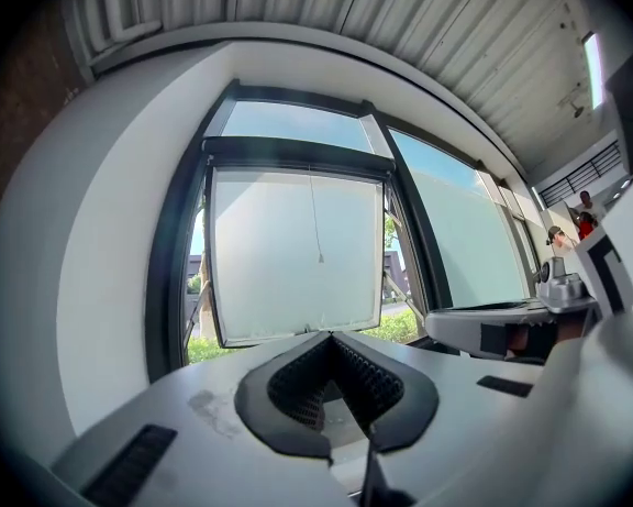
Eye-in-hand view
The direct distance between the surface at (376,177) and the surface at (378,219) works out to 21 cm.
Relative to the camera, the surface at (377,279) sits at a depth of 83 cm.
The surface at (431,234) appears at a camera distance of 60 cm.
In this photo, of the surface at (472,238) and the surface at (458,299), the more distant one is the surface at (472,238).
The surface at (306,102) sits 90 cm from the camera.
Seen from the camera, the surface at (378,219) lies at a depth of 80 cm.
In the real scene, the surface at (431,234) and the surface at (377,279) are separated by 35 cm, point to point.
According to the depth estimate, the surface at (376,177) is 74 cm from the camera.
